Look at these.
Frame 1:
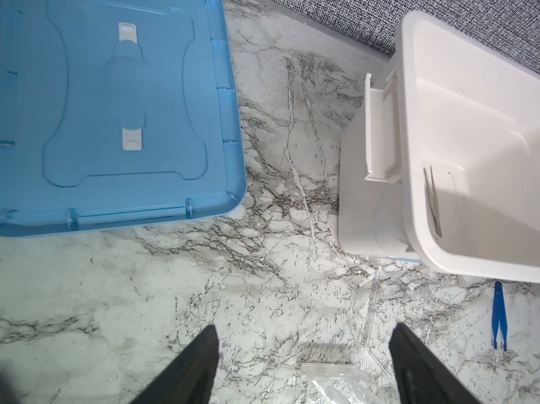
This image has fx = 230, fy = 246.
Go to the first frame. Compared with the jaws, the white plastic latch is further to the right in the image.
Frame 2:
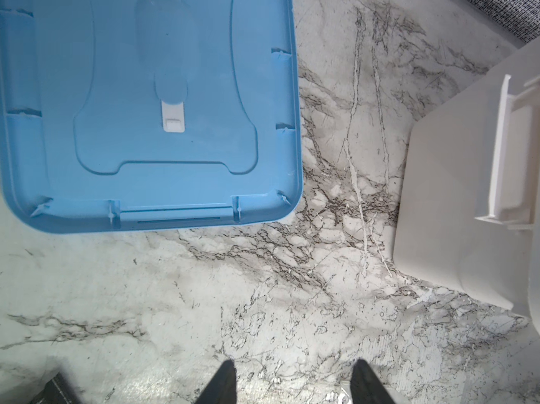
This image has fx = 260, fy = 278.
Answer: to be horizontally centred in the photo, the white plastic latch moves right.
